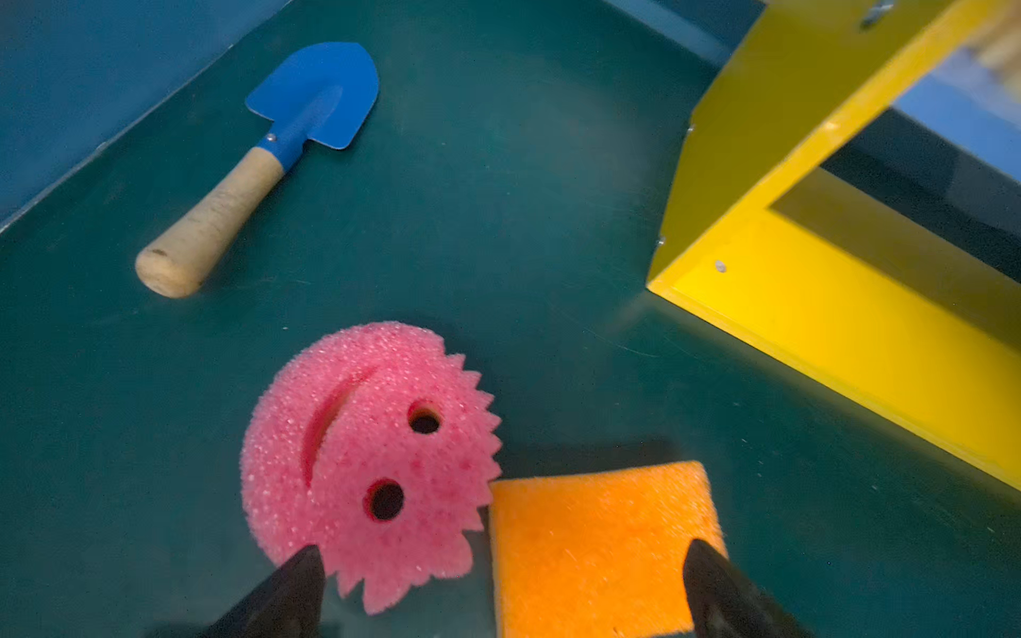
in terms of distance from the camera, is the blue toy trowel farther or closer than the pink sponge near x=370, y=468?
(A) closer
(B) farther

(B)

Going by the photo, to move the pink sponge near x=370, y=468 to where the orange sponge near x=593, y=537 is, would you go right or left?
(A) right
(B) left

(A)

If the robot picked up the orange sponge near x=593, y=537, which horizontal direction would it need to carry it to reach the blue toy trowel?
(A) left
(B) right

(A)

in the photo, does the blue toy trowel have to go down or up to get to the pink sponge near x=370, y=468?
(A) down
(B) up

(A)

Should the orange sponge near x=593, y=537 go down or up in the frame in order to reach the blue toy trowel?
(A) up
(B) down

(A)

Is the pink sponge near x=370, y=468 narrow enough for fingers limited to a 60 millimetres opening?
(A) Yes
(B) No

(B)

